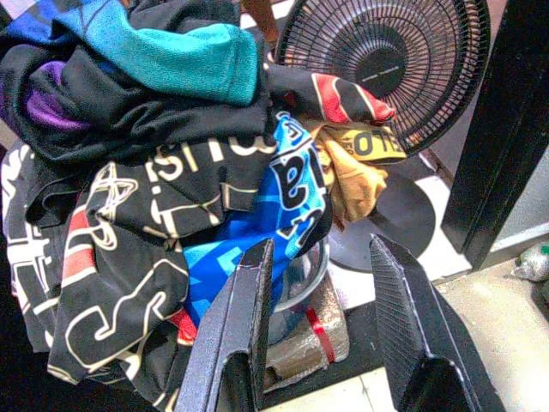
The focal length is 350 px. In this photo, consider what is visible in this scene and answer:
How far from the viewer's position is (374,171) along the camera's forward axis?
0.334m

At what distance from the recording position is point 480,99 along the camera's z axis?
57.8 cm

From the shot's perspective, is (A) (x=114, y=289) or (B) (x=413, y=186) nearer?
(A) (x=114, y=289)

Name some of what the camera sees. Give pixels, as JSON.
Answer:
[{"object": "basket", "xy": [302, 284]}]

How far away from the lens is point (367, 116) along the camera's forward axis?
30.5 cm

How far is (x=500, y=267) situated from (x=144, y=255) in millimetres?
882

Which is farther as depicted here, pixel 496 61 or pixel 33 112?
pixel 496 61

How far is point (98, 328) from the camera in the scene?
233 mm

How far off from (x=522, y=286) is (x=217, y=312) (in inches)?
37.65

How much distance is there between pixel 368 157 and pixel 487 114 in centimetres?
38.5

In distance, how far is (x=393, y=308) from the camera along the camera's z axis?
0.282 feet

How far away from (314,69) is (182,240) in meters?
0.392

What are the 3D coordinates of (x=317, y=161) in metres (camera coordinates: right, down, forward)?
(0.034, -0.039, 0.286)

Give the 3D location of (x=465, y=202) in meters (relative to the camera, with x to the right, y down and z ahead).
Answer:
(0.411, -0.014, 0.750)

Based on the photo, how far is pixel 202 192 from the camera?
0.764 feet

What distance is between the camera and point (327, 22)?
0.511 meters

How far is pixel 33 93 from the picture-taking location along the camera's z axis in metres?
0.230
